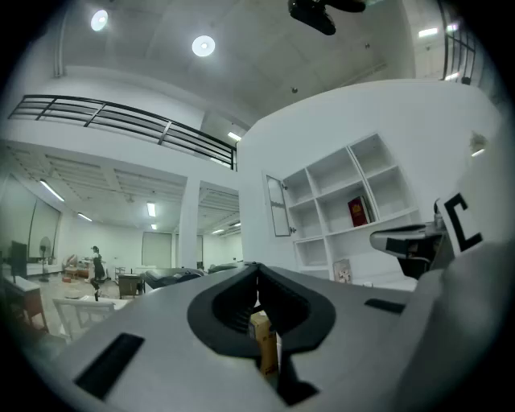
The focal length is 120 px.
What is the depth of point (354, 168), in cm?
93.9
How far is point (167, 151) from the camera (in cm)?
158.5
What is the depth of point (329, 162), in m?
0.998
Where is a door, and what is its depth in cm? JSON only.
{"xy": [279, 205], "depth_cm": 107.7}
